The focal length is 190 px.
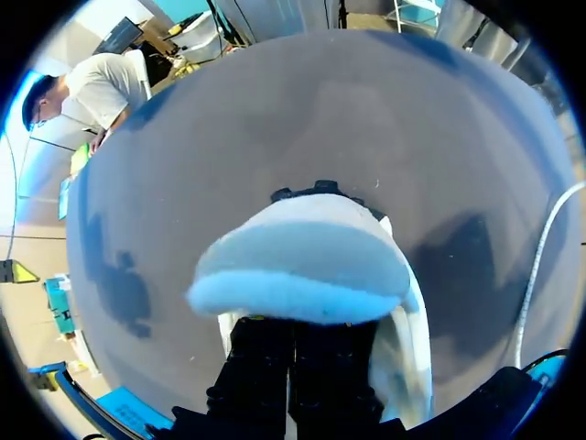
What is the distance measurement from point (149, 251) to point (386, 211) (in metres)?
0.26

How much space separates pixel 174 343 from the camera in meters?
0.17

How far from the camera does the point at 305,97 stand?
0.522 feet

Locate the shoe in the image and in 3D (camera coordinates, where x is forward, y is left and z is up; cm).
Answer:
(403,358), at (6.0, -5.0, -6.0)

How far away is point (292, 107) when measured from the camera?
0.527 ft

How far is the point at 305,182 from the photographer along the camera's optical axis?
154 millimetres

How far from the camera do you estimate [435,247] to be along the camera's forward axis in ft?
0.42

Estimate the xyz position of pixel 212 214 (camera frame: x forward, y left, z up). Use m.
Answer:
(0.170, 0.073, 0.010)

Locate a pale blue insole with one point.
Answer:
(302, 271)

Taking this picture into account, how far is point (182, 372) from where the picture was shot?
0.563ft

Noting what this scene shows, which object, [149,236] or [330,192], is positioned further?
[149,236]

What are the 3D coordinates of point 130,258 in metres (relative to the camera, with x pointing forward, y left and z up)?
(0.198, 0.225, -0.048)

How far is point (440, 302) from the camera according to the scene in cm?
12.1

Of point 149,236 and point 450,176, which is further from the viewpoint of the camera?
point 149,236

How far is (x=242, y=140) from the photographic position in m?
0.17

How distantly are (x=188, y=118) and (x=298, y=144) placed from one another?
0.15m

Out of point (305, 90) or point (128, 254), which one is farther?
point (128, 254)

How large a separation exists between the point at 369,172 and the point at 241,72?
194 mm

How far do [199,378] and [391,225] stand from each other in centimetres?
27.5
